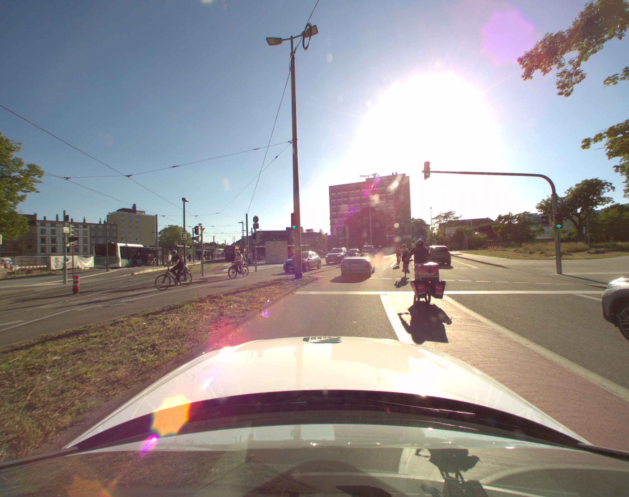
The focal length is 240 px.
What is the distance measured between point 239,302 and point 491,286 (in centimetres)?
920

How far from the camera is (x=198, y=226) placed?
16452mm

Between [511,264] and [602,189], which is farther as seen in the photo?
[602,189]

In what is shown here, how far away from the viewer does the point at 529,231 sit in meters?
73.0

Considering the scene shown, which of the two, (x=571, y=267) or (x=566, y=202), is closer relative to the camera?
(x=571, y=267)

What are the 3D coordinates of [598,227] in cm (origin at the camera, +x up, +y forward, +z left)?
(562, 6828, -8119)

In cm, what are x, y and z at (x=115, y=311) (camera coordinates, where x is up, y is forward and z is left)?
(-178, 659, 570)

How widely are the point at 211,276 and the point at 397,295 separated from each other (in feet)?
43.0

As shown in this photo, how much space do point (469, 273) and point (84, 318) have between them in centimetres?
1645

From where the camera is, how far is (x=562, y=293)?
7.59m

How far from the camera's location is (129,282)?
47.5 ft

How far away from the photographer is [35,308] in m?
7.68

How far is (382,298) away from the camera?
7286mm

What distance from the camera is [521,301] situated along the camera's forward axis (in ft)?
21.3

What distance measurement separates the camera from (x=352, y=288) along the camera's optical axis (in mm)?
9174

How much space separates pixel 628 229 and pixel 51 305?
117468 millimetres

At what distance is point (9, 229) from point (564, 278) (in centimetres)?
5650

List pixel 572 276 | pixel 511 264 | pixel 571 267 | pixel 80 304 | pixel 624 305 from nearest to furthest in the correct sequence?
pixel 624 305 < pixel 80 304 < pixel 572 276 < pixel 571 267 < pixel 511 264

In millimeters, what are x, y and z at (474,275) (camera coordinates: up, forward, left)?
(-1492, 12671, -8389)

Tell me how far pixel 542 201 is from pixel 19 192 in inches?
3464

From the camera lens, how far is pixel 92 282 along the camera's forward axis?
51.1ft

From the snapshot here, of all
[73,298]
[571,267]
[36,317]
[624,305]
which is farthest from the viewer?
[571,267]

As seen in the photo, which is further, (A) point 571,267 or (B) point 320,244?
(B) point 320,244
